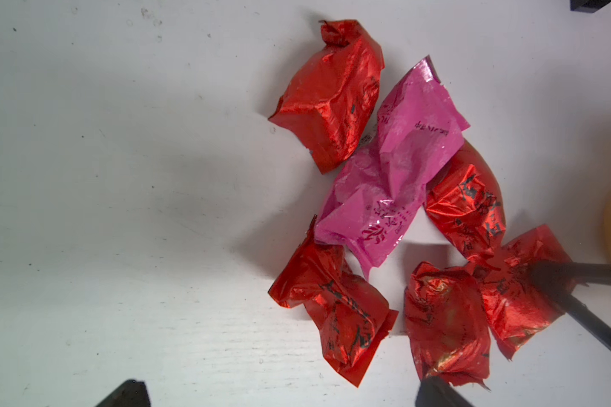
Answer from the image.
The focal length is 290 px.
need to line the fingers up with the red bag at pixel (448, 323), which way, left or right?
right

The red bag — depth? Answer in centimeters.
19.1 cm

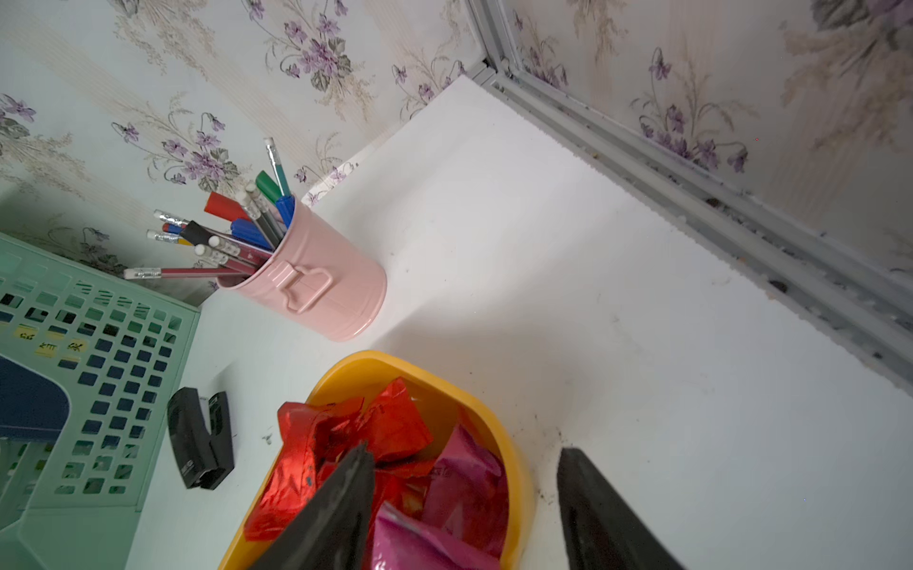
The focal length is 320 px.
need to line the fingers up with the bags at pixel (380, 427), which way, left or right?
left

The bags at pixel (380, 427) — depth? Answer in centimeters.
20.8 cm

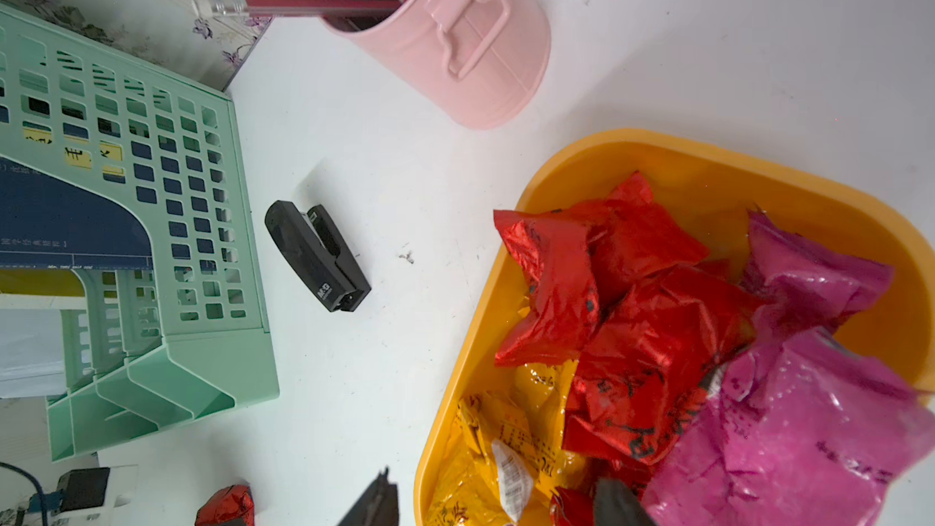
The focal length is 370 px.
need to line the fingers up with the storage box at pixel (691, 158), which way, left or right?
right

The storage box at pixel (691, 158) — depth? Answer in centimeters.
15.3 cm

